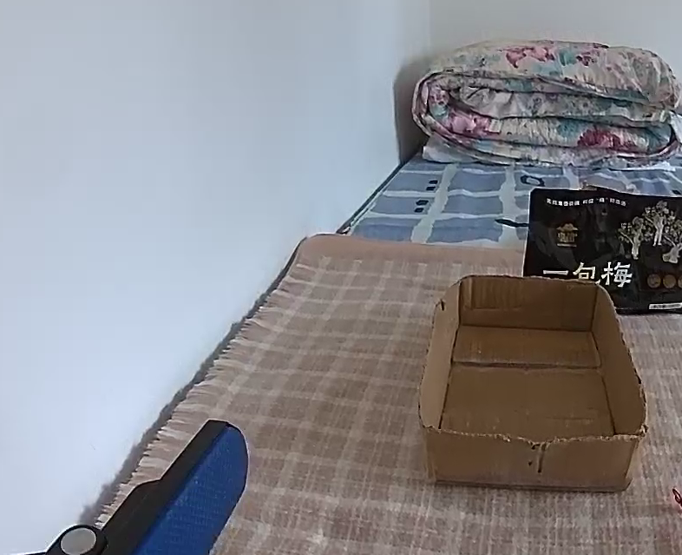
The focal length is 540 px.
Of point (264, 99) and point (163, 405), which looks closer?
point (163, 405)

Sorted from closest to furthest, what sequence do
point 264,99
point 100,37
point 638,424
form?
point 638,424
point 100,37
point 264,99

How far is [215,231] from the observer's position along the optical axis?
0.607 metres

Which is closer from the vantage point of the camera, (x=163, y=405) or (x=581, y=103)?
(x=163, y=405)

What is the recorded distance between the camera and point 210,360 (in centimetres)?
60.8

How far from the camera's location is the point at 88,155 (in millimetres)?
401

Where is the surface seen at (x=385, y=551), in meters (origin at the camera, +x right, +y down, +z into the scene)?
(0.024, 0.194, 0.346)

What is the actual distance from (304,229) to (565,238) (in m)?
0.421

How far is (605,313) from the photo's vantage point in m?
0.500

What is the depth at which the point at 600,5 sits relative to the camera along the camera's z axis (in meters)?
1.461

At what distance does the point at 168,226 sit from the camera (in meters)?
0.523

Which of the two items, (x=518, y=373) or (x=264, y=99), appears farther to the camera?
(x=264, y=99)

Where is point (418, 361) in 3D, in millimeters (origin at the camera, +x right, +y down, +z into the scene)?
(80, 88, 553)

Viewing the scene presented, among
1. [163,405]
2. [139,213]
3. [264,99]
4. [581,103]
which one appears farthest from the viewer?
[581,103]

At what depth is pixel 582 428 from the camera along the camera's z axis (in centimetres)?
41.9

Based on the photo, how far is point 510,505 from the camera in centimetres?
36.6

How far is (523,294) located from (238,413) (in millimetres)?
330

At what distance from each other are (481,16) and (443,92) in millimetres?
559

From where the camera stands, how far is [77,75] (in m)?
0.374

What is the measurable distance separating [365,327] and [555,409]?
24.8cm

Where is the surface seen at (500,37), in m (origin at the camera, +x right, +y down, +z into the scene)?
(0.506, -0.816, 1.625)

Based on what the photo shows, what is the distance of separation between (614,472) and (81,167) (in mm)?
477

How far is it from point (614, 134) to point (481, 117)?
35.5cm
